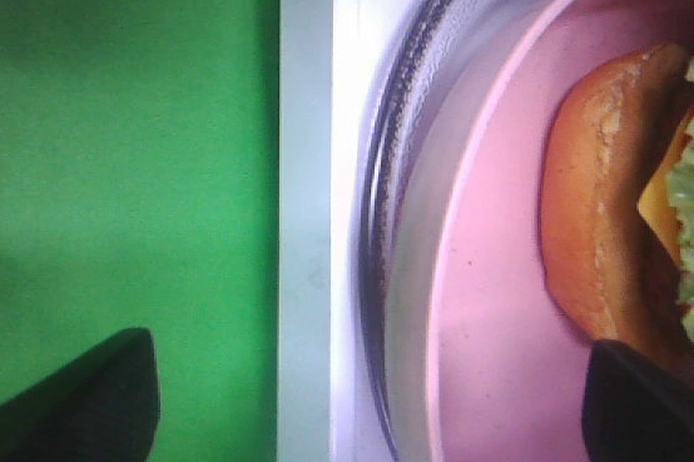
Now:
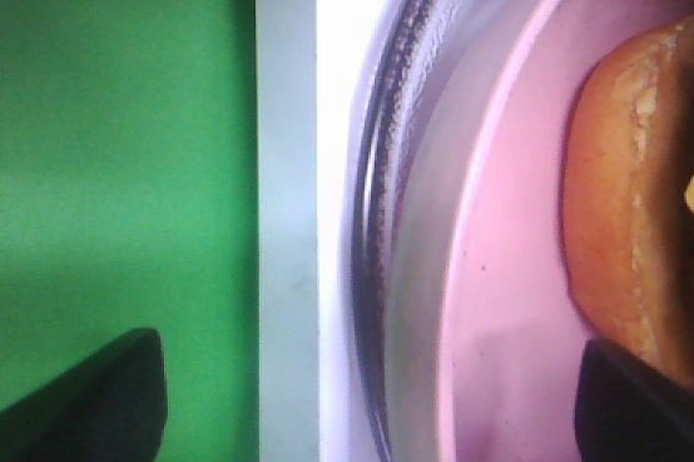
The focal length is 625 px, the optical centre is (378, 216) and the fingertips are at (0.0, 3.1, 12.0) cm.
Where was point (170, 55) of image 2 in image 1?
[205, 73]
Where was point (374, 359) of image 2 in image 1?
[376, 337]
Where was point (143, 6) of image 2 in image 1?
[183, 32]
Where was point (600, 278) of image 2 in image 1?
[570, 274]
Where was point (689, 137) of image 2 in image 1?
[649, 153]
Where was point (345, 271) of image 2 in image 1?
[353, 261]
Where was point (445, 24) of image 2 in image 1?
[441, 53]
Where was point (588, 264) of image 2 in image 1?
[560, 261]
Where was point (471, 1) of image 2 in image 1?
[465, 32]
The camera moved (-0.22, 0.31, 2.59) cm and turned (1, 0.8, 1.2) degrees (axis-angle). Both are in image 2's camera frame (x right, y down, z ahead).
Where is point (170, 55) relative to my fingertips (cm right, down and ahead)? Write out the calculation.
Match in image 1: (205, 73)
Lens distortion: small
With the camera's turn undone = (205, 73) rotated by (-1, -0.8, -1.2) degrees = (193, 88)
Parallax in y = 88 − 55 = 33 px
Pixels from centre = 88 − 216 = -128 px
Depth = (focal length × move down − pixels from centre × move ahead) ÷ parallax = (625 × 0.31 − (-128) × 2.59) ÷ 33 = (193.75 − (-331.52)) ÷ 33 = 525.27 ÷ 33 = 15.9 cm
Right of the camera = (x − centre x) × depth ÷ focal length = (170 − 378) × 15.9 ÷ 625 = -5.3 cm
Down from the camera = (y − centre y) × depth ÷ focal length = (55 − 216) × 15.9 ÷ 625 = -4.1 cm
Offset = (right, down, depth) − fingertips = (-5.3, -4.1, 15.9) − (0.0, 3.1, 12.0) = (-5.3, -7.2, 3.9) cm
Between the fingers? no
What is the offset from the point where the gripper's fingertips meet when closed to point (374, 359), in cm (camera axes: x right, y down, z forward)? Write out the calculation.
Match in image 1: (376, 337)
Lens distortion: small, but there's too little parallax to triangulate reliably
Estimated depth ≈ 13.4 cm
Right of the camera = (x − centre x) × depth ÷ focal length = (374 − 378) × 13.4 ÷ 625 = -0.1 cm
Down from the camera = (y − centre y) × depth ÷ focal length = (359 − 216) × 13.4 ÷ 625 = 3.1 cm
Offset = (right, down, depth) − fingertips = (-0.1, 3.1, 13.4) − (0.0, 3.1, 12.0) = (-0.1, 0.0, 1.4) cm
Between the fingers? maybe
